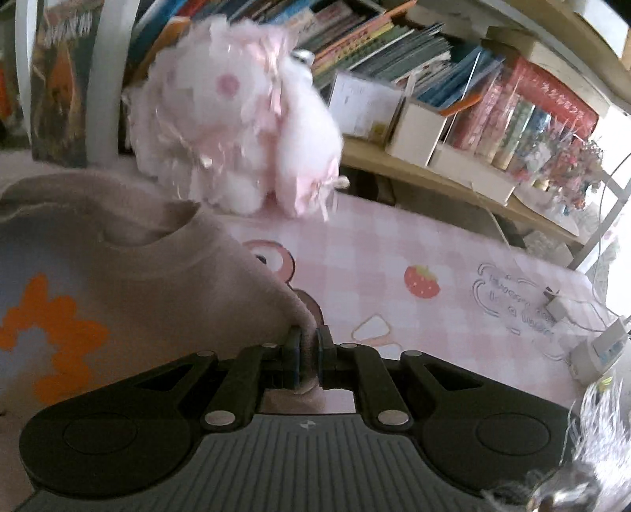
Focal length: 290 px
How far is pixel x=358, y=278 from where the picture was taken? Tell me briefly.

Pixel x=358, y=278 is at a depth of 24.0cm.

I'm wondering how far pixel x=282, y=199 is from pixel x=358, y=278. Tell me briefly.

Measured in 3D, the distance from pixel x=358, y=278 to pixel x=282, y=199 is 9.1cm.

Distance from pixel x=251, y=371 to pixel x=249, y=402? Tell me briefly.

Between pixel x=249, y=402 and pixel x=251, y=371, the distance is 1.5cm.

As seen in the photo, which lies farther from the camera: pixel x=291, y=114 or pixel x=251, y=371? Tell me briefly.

Of pixel x=291, y=114 and pixel x=251, y=371, the more distant from the viewpoint is pixel x=291, y=114.

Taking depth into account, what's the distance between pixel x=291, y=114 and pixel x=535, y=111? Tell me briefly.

In the real scene, pixel x=291, y=114 and pixel x=535, y=111 are separated by 34.5cm, point to point.

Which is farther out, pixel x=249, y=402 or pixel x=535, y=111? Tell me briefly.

Depth comparison of pixel x=249, y=402 and pixel x=535, y=111: the farther is pixel x=535, y=111.

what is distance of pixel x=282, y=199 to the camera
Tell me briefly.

Pixel x=282, y=199 is at a depth of 24.5cm.

